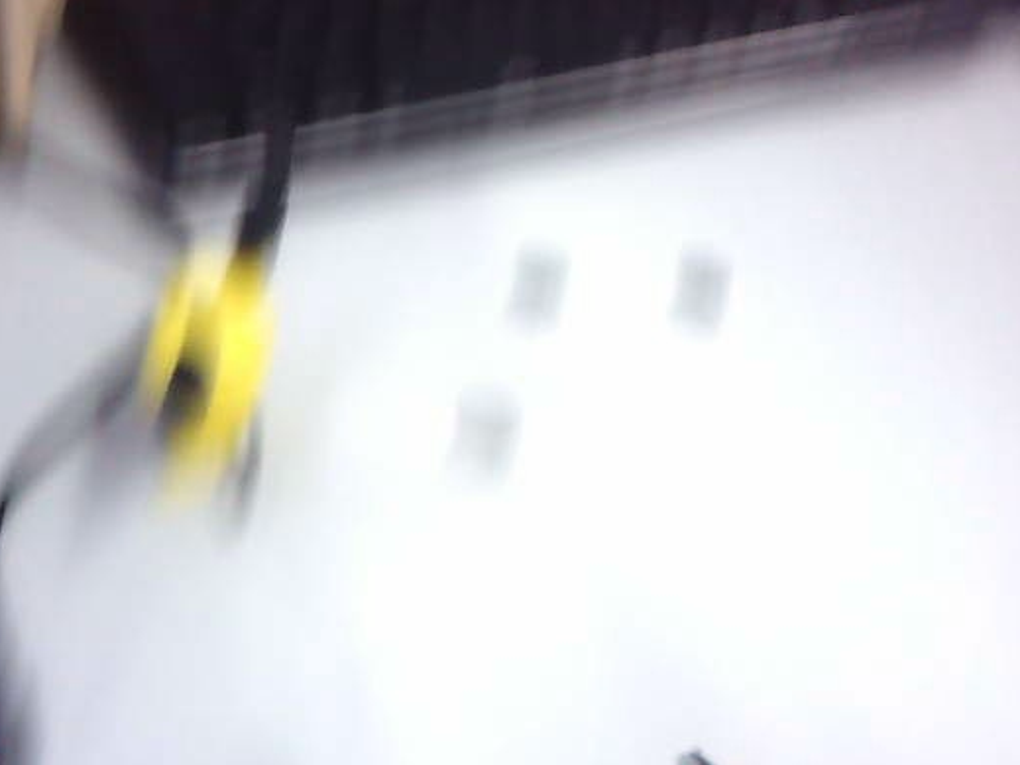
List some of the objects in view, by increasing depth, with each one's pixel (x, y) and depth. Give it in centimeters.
- yellow plastic connector: [209, 343], 19.7 cm
- black cable: [260, 225], 20.2 cm
- small gray square: [484, 439], 24.9 cm
- small gray square: [539, 286], 29.6 cm
- small gray square: [700, 297], 30.4 cm

